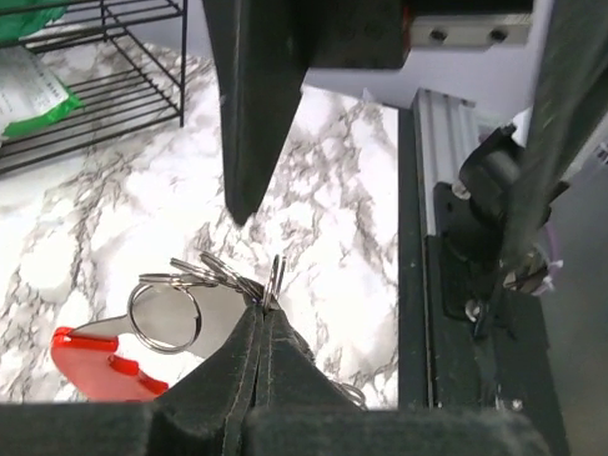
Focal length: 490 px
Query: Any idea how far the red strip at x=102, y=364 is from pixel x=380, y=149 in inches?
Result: 21.3
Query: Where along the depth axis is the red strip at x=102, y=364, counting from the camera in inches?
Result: 6.5
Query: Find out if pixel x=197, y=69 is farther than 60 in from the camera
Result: no
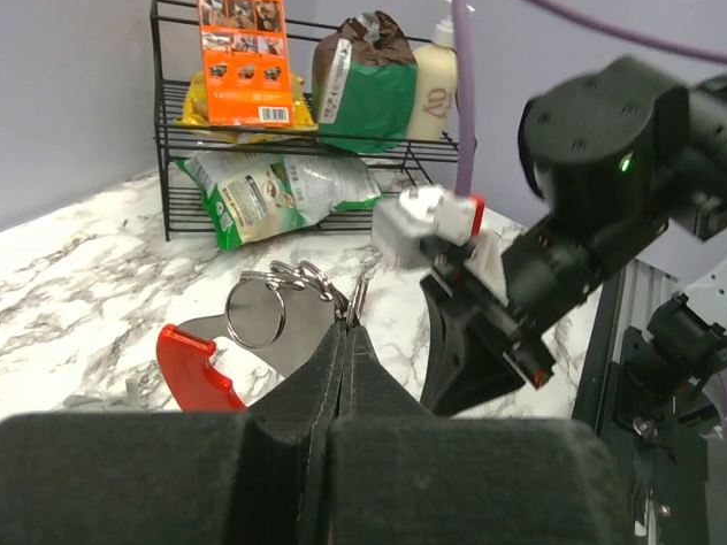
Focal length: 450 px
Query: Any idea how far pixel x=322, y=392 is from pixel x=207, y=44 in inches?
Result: 21.6
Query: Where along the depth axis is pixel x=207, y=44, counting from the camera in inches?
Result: 20.6
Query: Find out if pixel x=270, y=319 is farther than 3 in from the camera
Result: yes
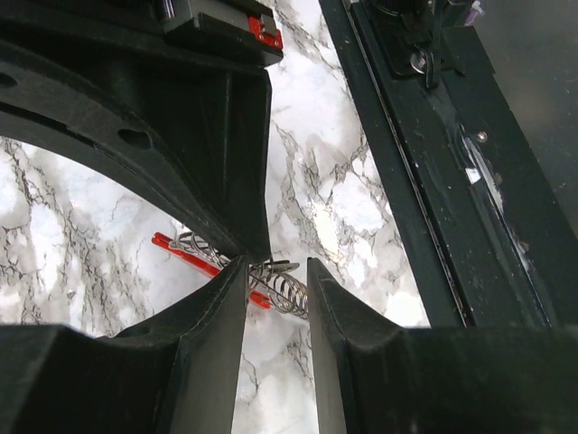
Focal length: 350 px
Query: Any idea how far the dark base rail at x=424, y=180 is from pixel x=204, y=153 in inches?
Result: 10.2
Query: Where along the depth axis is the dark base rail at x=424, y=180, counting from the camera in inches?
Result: 13.1
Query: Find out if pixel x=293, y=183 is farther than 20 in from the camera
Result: no
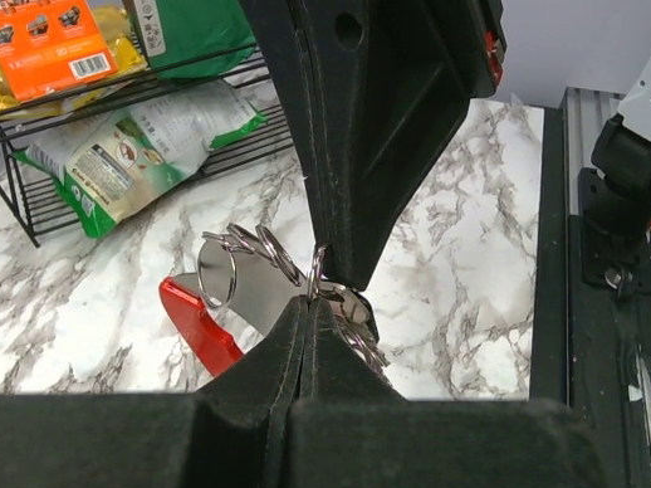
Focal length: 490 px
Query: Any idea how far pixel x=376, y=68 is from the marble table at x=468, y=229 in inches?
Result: 18.3
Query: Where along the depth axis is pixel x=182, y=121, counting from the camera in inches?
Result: 23.0
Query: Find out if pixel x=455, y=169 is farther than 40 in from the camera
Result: no
